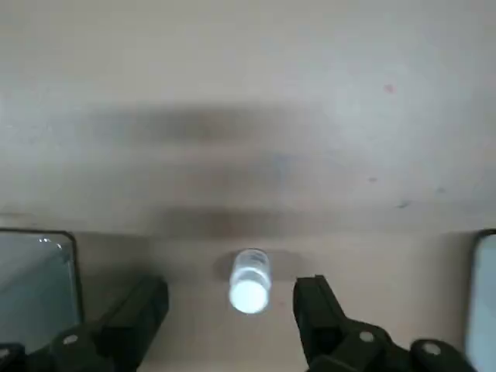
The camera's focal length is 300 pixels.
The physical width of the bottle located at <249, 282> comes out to 3.4 centimeters.
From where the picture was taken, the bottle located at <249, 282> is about 23.6 centimeters away.
